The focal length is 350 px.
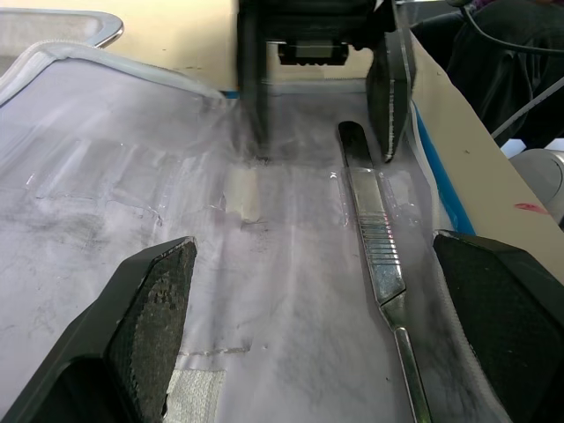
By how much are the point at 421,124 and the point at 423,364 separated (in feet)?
0.313

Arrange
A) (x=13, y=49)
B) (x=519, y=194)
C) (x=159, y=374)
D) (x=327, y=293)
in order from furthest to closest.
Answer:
(x=13, y=49), (x=519, y=194), (x=327, y=293), (x=159, y=374)

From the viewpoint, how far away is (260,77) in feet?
0.448

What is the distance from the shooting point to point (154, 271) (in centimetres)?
7.1

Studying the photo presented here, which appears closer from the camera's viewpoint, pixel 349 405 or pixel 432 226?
pixel 349 405

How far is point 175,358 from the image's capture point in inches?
3.09

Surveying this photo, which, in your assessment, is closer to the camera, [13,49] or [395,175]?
[395,175]

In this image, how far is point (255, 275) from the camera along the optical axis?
101 mm

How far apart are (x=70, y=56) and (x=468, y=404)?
0.748 feet

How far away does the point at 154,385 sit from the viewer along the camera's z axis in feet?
0.221

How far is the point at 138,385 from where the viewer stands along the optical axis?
6.2 cm

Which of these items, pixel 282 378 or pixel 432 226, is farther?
pixel 432 226

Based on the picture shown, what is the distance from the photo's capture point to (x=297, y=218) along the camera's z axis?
0.379 feet

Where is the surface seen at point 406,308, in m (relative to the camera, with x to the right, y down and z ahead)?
(0.033, 0.027, 0.093)

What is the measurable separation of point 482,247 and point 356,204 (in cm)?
4.7

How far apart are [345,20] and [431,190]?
9.0 centimetres

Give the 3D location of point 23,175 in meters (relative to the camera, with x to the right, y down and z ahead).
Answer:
(-0.091, -0.011, 0.120)

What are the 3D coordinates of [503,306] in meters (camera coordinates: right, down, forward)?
(0.045, 0.020, 0.069)

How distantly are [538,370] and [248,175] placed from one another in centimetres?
9.7

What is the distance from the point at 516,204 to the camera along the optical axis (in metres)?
0.119

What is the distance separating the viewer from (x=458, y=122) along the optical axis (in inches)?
5.94

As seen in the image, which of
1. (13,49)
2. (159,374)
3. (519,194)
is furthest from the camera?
(13,49)

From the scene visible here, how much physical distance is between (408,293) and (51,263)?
103mm
